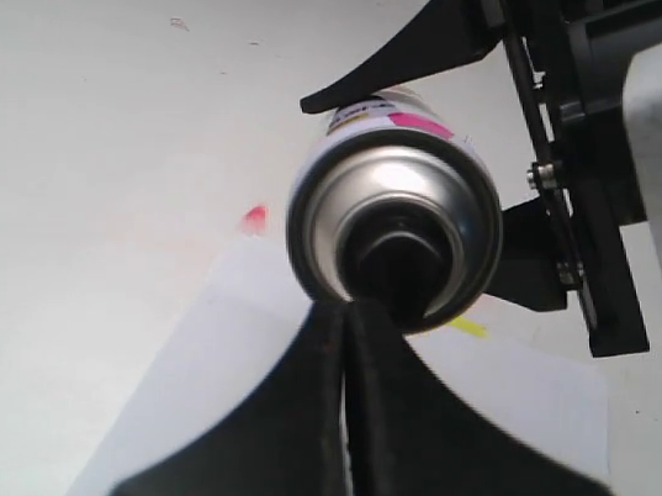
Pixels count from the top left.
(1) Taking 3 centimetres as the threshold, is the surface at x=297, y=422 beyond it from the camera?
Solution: yes
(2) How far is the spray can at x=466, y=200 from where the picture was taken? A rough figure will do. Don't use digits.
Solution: sixteen centimetres
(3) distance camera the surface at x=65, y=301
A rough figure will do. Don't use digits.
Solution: thirty-two centimetres
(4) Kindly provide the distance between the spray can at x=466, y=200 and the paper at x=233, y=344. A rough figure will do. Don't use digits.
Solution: twenty centimetres
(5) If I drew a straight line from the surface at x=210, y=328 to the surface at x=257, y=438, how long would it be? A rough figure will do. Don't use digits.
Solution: twenty-six centimetres
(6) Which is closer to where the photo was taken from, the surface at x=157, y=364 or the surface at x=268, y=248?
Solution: the surface at x=157, y=364
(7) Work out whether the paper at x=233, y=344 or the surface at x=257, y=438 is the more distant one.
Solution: the paper at x=233, y=344
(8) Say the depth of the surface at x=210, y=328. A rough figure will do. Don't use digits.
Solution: thirty-two centimetres
